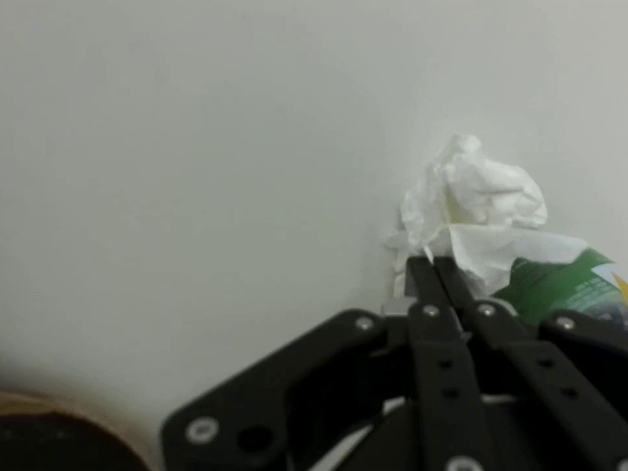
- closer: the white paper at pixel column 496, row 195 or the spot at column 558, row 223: The white paper at pixel column 496, row 195
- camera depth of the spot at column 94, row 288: 162 millimetres
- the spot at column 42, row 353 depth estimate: 168 millimetres
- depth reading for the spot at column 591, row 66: 168 millimetres
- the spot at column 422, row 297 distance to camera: 137 millimetres
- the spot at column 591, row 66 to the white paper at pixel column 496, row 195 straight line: 60 millimetres
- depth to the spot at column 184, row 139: 148 millimetres
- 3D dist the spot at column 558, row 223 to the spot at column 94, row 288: 178 millimetres
